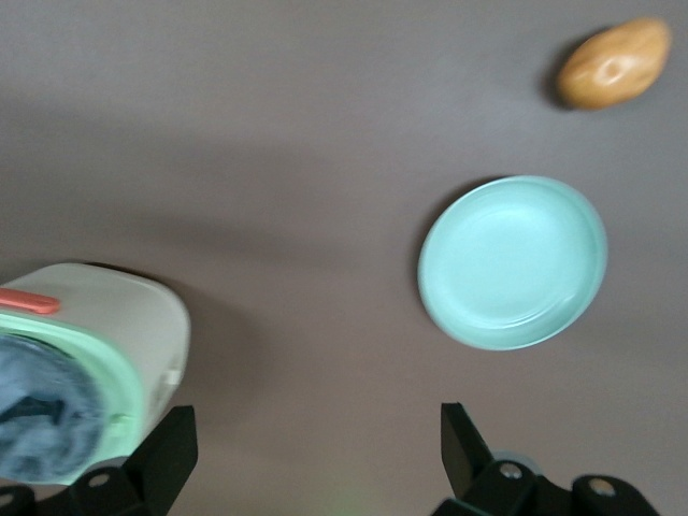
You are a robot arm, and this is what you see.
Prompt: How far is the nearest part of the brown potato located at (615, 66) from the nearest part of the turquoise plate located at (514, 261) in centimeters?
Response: 7.1

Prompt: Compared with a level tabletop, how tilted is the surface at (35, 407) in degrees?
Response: 4

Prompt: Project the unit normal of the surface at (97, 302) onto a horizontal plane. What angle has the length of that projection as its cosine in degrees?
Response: 5

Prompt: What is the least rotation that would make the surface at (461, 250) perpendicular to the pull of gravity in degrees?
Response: 5

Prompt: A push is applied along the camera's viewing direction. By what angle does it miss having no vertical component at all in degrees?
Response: 73

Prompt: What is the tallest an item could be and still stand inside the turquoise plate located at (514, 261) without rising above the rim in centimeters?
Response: 1.5

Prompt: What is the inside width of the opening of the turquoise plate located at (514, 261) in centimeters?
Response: 19.0

